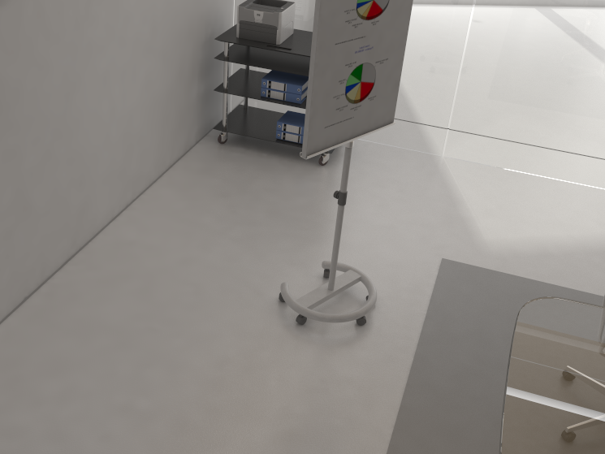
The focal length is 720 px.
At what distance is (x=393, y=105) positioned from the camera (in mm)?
3712

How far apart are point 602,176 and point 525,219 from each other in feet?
3.04

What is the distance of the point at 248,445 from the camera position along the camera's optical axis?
10.5 feet

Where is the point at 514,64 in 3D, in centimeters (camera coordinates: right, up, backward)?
(157, 120, -539)

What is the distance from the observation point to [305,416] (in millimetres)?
3379

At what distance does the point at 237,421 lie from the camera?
331 cm

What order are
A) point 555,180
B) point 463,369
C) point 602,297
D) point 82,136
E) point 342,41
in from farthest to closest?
point 555,180 → point 602,297 → point 82,136 → point 463,369 → point 342,41

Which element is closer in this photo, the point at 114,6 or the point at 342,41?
the point at 342,41

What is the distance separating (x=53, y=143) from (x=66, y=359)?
116 cm

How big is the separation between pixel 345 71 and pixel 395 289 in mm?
1509

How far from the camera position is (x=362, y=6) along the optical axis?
320cm

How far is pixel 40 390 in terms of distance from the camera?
3373 mm

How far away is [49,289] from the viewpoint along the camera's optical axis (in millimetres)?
4020

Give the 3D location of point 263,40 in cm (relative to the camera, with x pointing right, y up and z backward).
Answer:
(-29, 138, -534)

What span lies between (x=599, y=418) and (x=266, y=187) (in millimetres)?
3156

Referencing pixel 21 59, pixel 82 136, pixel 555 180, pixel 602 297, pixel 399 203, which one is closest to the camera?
pixel 21 59

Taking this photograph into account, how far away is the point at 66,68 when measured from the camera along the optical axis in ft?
12.5

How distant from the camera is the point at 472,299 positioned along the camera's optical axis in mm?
4266

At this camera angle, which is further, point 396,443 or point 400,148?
point 400,148

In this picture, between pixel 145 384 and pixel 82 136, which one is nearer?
pixel 145 384

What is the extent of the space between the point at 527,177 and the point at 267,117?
2.14 m

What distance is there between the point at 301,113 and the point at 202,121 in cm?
80

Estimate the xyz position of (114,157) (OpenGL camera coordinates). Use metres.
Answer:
(-1.19, 0.44, -4.54)
